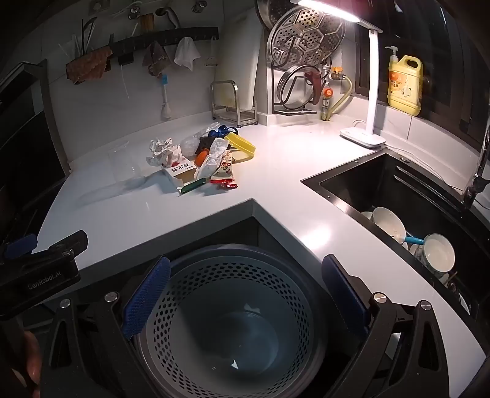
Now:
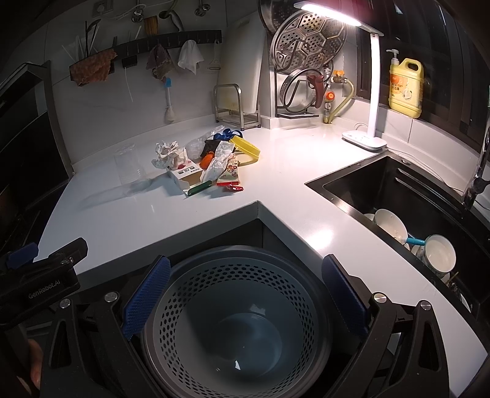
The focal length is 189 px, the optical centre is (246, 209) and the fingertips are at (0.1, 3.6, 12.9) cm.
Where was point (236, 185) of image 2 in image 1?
[230, 182]
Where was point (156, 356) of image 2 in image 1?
[150, 355]
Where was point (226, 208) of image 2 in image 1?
[220, 205]
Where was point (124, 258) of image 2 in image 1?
[121, 255]
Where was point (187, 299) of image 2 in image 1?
[181, 298]
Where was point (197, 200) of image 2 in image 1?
[191, 198]
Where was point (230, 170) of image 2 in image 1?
[224, 167]
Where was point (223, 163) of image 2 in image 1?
[217, 160]
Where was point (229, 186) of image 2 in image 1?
[223, 184]
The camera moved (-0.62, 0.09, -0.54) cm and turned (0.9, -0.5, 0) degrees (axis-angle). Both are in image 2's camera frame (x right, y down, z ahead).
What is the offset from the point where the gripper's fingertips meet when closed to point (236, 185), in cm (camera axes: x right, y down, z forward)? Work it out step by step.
Same point in image 1: (230, 182)
Lens distortion: small
Without the rotation = (230, 182) rotated by (-0.9, 0.5, 0) degrees = (232, 185)
Disparity in x = 232 − 236 = -4 px, too small to triangulate
Depth by eye ≈ 30.9 cm
Right of the camera = (x − centre x) × depth / focal length = (236 − 246) × 30.9 / 189 = -1.6 cm
Down from the camera = (y − centre y) × depth / focal length = (185 − 209) × 30.9 / 189 = -3.9 cm
Offset = (right, down, depth) − fingertips = (-1.6, -3.9, 30.9) − (0.1, 3.6, 12.9) = (-1.7, -7.5, 18.0) cm
Between the fingers? no
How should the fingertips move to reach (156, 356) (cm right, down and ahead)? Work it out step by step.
Same point in image 1: (150, 355)
Lens distortion: too large to triangulate
Depth by eye ≈ 17.7 cm
Right of the camera ≈ -12.3 cm
Down from the camera ≈ 20.2 cm
Offset = (right, down, depth) − fingertips = (-12.3, 20.2, 17.7) − (0.1, 3.6, 12.9) = (-12.4, 16.6, 4.8) cm
Between the fingers? no
